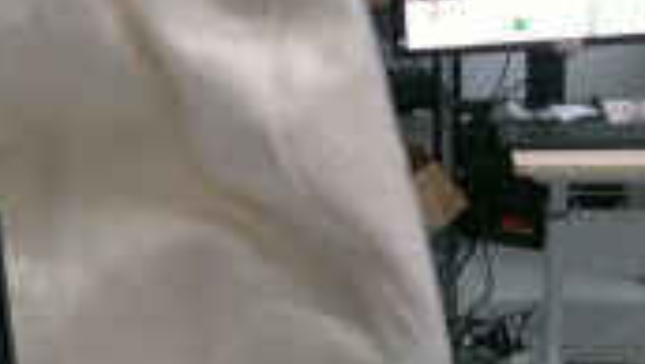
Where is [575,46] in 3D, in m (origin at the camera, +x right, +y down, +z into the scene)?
(0.492, -0.264, 1.670)

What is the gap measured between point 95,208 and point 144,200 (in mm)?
11

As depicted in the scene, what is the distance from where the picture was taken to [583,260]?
6.119 feet

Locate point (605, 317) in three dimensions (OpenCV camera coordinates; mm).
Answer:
(790, 383, 2356)

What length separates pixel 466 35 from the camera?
1705 mm

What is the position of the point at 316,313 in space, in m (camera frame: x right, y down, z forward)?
(-0.001, 0.026, 0.161)

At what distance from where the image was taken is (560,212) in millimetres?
1783

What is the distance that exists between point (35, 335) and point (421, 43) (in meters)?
1.614

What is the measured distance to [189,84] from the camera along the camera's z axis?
155mm

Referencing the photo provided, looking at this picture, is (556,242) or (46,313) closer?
(46,313)

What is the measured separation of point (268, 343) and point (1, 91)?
0.241ft

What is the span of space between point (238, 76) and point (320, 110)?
17mm

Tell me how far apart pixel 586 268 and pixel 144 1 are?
1.835 m

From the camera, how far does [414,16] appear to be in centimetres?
171.6

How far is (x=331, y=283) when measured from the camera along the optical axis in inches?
6.31

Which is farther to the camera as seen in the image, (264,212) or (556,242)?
(556,242)

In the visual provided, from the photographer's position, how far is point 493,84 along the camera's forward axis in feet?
10.515

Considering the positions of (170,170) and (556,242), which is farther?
(556,242)

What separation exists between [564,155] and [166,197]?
1.332 meters

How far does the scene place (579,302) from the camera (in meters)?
2.462

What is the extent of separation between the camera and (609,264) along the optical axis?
1.858 meters
